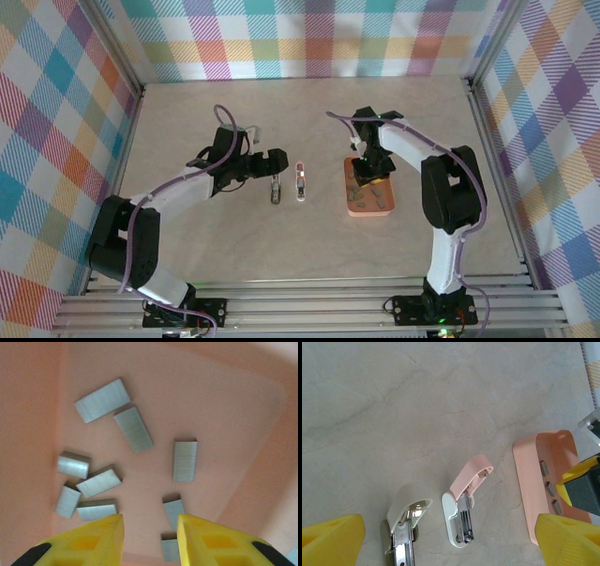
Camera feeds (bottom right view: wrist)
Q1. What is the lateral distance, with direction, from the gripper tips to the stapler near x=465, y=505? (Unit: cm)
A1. Right 2 cm.

